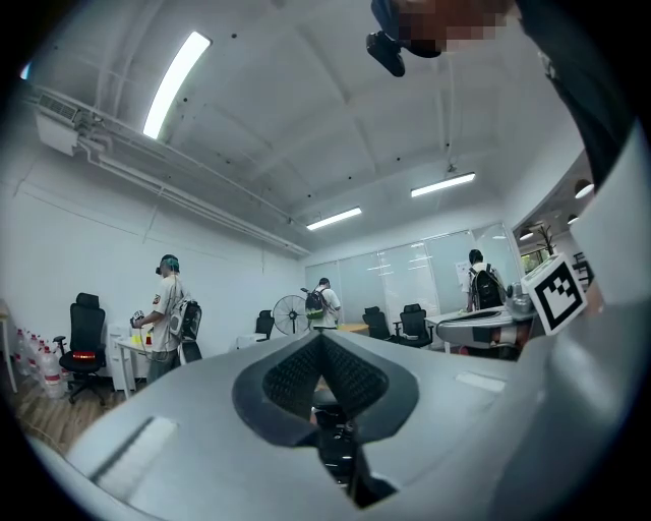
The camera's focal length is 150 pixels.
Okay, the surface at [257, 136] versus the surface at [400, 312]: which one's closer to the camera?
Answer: The surface at [257, 136].
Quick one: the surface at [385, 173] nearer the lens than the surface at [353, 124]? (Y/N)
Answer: N.
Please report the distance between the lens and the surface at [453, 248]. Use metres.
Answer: 2.83 m.
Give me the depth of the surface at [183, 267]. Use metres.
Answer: 2.10 m.
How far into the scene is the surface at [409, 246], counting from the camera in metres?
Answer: 3.40 m.
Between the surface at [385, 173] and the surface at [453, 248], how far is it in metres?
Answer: 2.27 m.
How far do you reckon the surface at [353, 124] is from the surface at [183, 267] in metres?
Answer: 3.72 m.
